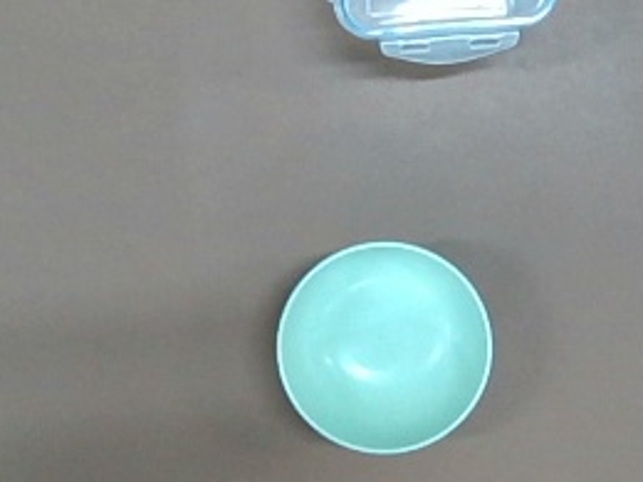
width of the green bowl at [387, 337] in scene (mm): 138
